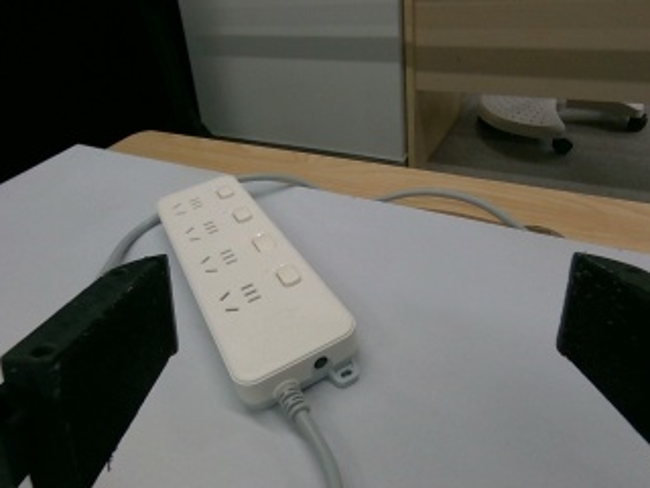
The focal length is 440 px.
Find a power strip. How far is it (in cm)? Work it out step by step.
Location: (279, 320)
Edges: (204, 314), (310, 266)
Apparent size = √((310 - 204)² + (314 - 266)²) = 116 px
Actual size ≈ 6.8 cm
Depth = focal length × actual size / apparent size = 440 × 6.8 / 116 = 25.8 cm
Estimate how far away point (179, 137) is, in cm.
60.1
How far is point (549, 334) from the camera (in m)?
0.247
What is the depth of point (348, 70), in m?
1.446
